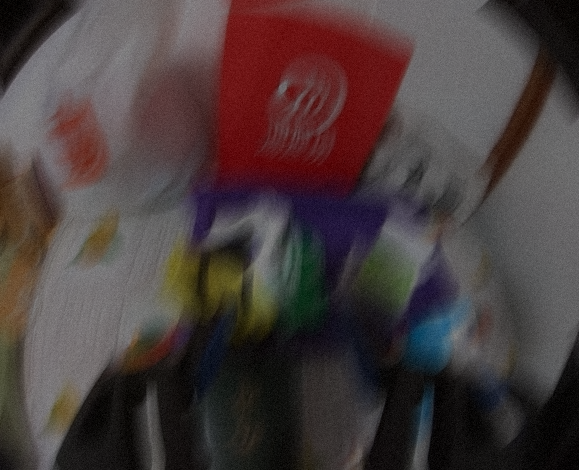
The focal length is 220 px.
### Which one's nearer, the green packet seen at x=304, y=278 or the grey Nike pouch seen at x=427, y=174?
The green packet

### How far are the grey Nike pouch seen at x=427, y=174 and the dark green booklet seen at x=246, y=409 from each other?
0.418 m

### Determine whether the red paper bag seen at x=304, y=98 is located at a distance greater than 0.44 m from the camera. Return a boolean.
False

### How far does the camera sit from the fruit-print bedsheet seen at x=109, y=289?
0.197 m

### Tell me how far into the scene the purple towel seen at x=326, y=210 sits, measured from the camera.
0.330 m

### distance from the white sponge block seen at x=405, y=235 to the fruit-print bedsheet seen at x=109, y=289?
0.386 m

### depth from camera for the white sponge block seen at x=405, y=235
0.274 m

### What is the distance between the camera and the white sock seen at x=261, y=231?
0.231 m

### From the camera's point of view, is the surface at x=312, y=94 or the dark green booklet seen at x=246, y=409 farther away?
The surface at x=312, y=94

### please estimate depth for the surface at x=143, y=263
0.227 m

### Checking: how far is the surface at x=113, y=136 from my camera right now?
0.150 m

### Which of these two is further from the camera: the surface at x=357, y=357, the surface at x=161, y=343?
The surface at x=161, y=343

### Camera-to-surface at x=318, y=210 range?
0.327 m

